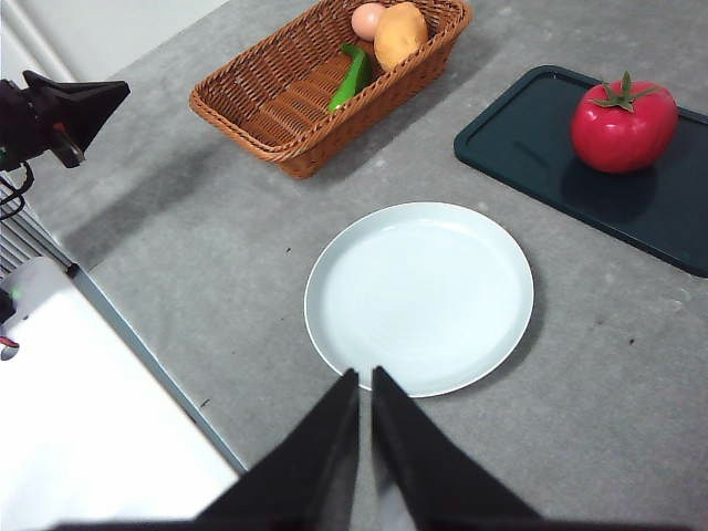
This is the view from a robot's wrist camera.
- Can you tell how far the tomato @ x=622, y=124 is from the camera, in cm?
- The z-distance from the camera to the tomato @ x=622, y=124 is 39.8 centimeters.
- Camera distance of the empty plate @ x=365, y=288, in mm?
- The empty plate @ x=365, y=288 sits 429 millimeters from the camera.
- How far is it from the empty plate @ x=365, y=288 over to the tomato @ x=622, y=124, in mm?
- A straight line from the empty plate @ x=365, y=288 to the tomato @ x=622, y=124 would be 245 millimeters long.
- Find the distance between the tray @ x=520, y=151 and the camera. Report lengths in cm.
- The distance from the camera to the tray @ x=520, y=151 is 48.4 centimeters.
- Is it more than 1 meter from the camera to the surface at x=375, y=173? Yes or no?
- no
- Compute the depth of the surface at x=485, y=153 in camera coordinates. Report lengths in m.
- The surface at x=485, y=153 has a depth from the camera of 0.493 meters.
